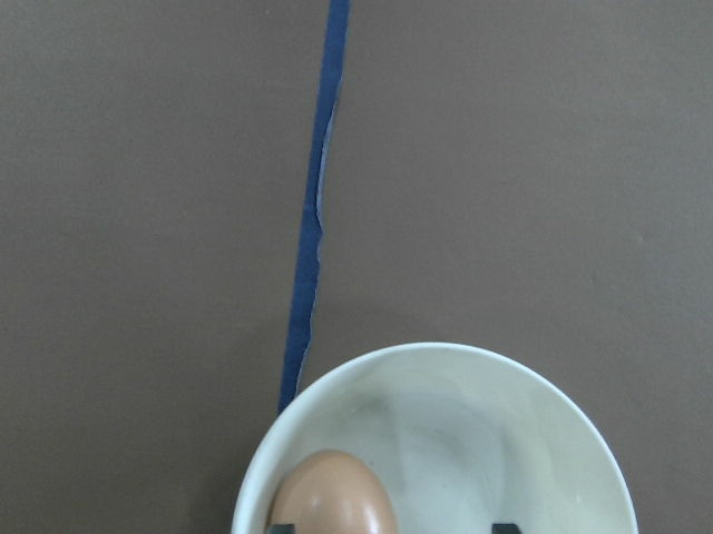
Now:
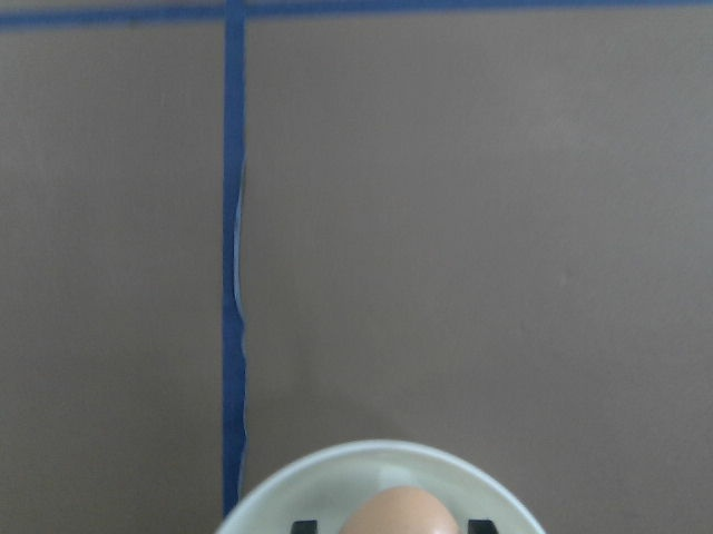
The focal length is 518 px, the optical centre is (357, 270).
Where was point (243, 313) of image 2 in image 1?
[322, 221]
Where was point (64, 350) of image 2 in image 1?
[148, 230]
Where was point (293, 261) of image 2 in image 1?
[376, 181]
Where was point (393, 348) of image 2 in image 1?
[461, 277]
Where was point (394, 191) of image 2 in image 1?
[481, 130]
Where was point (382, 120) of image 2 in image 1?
[478, 61]
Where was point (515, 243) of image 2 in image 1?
[591, 197]
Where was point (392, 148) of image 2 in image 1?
[485, 89]
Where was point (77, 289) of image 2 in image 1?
[167, 175]
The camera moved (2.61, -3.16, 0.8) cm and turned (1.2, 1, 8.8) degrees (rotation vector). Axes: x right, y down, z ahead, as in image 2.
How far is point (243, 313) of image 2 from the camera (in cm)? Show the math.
Match in image 1: (322, 221)
Lens distortion: small
Without the rotation = (322, 221) rotated by (-1.2, -1, -8.8) degrees = (307, 238)
Parallax in y = 238 - 313 = -75 px
Pixels from centre = 238 - 270 = -32 px
Depth = (focal length * move down - pixels from centre * move ahead) / parallax = (518 * (-3.16) - (-32) * 0.8) / (-75) = (-1636.88 - (-25.6)) / (-75) = -1611.28 / (-75) = 21.5 cm
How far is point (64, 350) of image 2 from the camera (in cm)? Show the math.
Match in image 1: (148, 230)
Lens distortion: small
Without the rotation = (148, 230) rotated by (-1.2, -1, -8.8) degrees = (135, 274)
Parallax in y = 274 - 350 = -76 px
Pixels from centre = 274 - 270 = 4 px
Depth = (focal length * move down - pixels from centre * move ahead) / parallax = (518 * (-3.16) - 4 * 0.8) / (-76) = (-1636.88 - 3.2) / (-76) = -1640.08 / (-76) = 21.6 cm
